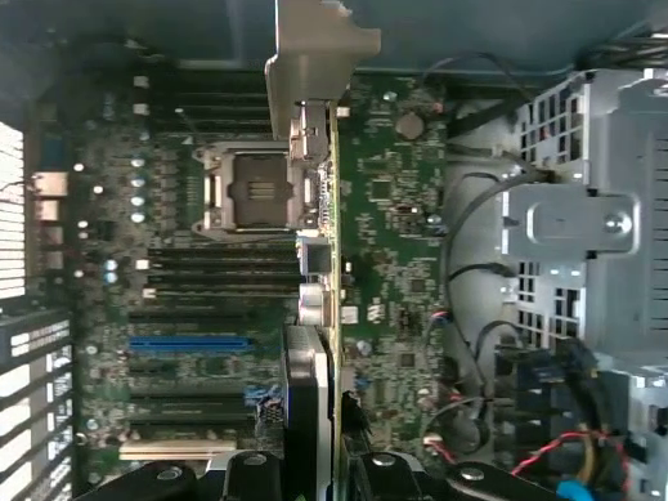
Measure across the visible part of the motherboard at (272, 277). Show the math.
Real size ≈ 28.7 cm
Opposite edges: (61, 277), (435, 277)
Apparent size = 435 − 61 = 374 px
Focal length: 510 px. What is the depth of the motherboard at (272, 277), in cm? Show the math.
Distance from the camera = focal length × real size / apparent size = 510 × 28.7 / 374 = 39.1 cm
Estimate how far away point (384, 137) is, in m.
0.391
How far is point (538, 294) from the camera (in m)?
0.375
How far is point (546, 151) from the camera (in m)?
0.364
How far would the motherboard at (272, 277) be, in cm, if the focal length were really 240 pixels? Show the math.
Distance from the camera = focal length × real size / apparent size = 240 × 28.7 / 374 = 18.4 cm
